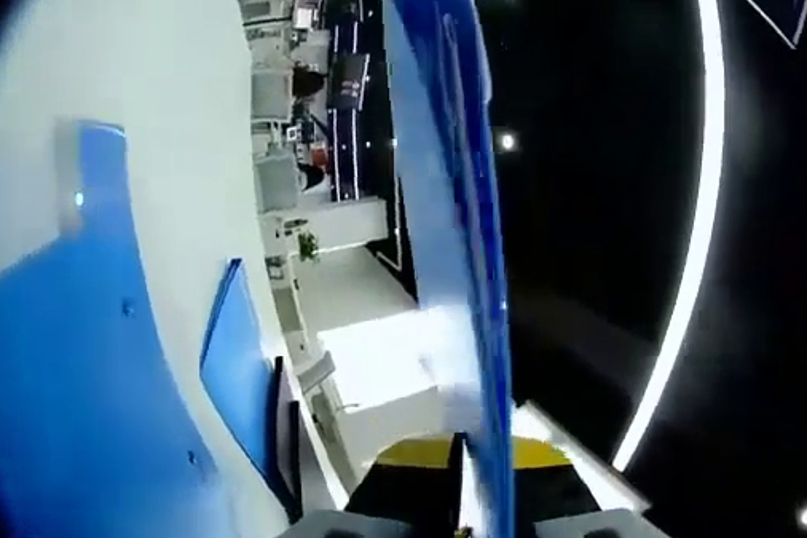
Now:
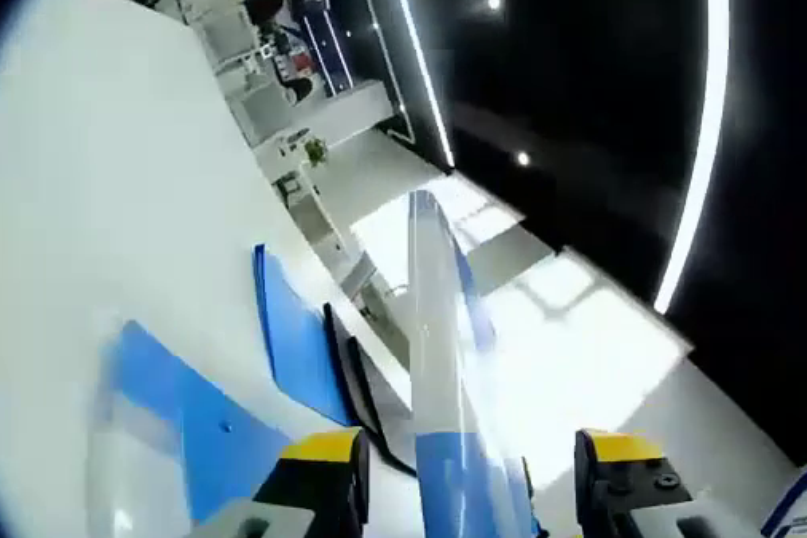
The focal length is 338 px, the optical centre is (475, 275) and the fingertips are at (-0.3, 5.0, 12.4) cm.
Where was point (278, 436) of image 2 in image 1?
[178, 403]
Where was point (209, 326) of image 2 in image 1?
[169, 252]
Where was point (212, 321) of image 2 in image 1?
[173, 255]
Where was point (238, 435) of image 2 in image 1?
[131, 325]
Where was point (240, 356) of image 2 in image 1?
[177, 298]
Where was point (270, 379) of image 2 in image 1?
[196, 356]
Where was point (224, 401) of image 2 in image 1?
[141, 290]
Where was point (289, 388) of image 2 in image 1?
[212, 394]
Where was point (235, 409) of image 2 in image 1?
[146, 307]
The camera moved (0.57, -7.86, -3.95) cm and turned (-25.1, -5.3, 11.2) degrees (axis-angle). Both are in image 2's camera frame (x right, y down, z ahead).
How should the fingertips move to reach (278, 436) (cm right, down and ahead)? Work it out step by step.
Same point in image 1: (178, 403)
Lens distortion: significant, but it mostly cancels in the depth
With the camera's turn undone = (178, 403) rotated by (25.1, 5.3, -11.2) degrees = (264, 291)
Shift in y = 291 - 436 = -145 px
Pixels from centre = 291 - 275 = 16 px
Depth = (focal length * move down - pixels from centre * move ahead) / shift = (338 * (-7.86) - 16 * (-3.95)) / (-145) = (-2656.68 - (-63.2)) / (-145) = -2593.48 / (-145) = 17.9 cm
Right of the camera: about -13.3 cm
Down from the camera: about 10.8 cm
From the fingertips = (right, down, depth) - fingertips = (-13.3, 10.8, 17.9) - (-0.3, 5.0, 12.4) = (-13.0, 5.8, 5.5) cm
Between the fingers? no
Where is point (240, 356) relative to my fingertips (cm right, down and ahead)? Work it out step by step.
Same point in image 1: (177, 298)
Lens distortion: too large to triangulate
Depth by eye: about 23.5 cm
Right of the camera: about -20.5 cm
Down from the camera: about 7.0 cm
From the fingertips = (right, down, depth) - fingertips = (-20.5, 7.0, 23.5) - (-0.3, 5.0, 12.4) = (-20.2, 2.0, 11.1) cm
Between the fingers? no
